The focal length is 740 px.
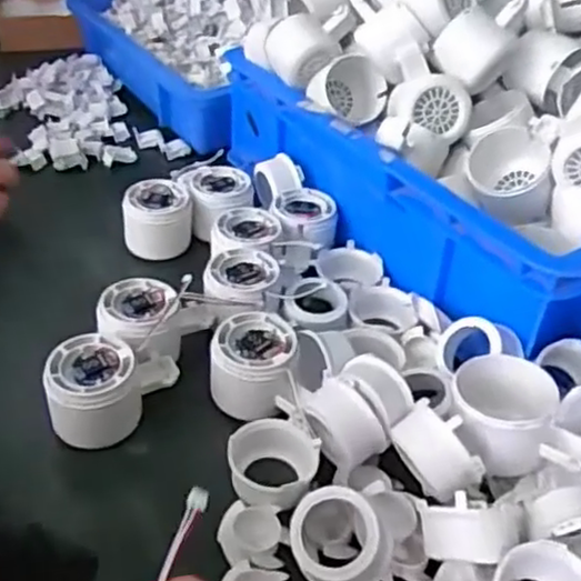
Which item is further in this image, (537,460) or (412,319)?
(412,319)

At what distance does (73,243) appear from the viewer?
63.1 centimetres

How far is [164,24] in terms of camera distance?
0.866 metres

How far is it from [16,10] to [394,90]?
2.128 ft

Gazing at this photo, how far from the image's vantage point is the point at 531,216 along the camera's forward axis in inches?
21.54

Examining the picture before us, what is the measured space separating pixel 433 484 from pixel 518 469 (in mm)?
54

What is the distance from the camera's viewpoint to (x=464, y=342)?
51.4cm

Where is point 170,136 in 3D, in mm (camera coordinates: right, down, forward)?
(-131, -168, 788)

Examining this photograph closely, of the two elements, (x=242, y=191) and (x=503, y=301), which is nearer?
(x=503, y=301)

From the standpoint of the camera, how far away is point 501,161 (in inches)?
22.79

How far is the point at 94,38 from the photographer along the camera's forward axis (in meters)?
0.892

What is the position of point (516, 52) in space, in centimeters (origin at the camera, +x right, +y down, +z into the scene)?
(18.5, -19.5, 60.9)

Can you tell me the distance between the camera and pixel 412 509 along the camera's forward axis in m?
0.428

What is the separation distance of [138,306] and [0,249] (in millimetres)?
194

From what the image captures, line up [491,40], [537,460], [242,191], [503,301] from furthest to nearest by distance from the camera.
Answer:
[242,191], [491,40], [503,301], [537,460]

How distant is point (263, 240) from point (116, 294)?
0.437 feet

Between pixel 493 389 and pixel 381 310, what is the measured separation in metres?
0.147

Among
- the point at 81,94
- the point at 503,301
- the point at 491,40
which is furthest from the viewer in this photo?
the point at 81,94

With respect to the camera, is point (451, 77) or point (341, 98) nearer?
point (451, 77)

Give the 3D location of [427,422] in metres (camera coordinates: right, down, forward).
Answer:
(0.076, 0.074, 0.428)

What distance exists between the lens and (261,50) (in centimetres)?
66.3

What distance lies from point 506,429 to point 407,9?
0.346 m

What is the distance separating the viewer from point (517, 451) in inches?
17.11
